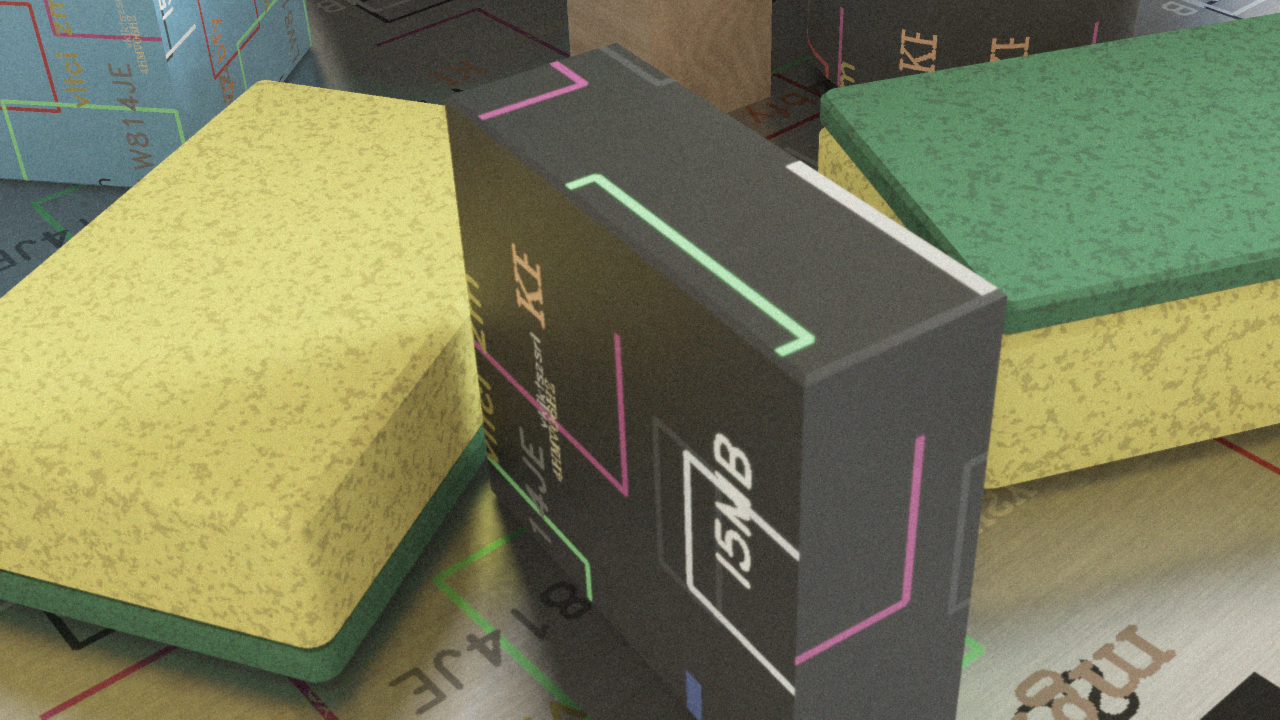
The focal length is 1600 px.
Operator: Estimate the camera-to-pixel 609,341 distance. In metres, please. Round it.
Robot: The distance from the camera to pixel 609,341 is 0.20 m.
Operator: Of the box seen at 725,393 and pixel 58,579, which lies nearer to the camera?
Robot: Depth-wise, of the box seen at 725,393 and pixel 58,579, the nearer is the box seen at 725,393.
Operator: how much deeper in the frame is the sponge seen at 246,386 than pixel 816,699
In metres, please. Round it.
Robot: The distance from the camera to the sponge seen at 246,386 exceeds that to pixel 816,699 by 0.04 m.
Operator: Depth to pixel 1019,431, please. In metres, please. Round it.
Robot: The camera sees pixel 1019,431 at a depth of 0.25 m.
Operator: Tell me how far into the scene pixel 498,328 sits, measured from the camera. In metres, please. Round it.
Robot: Pixel 498,328 sits 0.23 m from the camera.
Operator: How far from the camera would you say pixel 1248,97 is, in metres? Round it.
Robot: Measured from the camera, pixel 1248,97 is 0.28 m away.
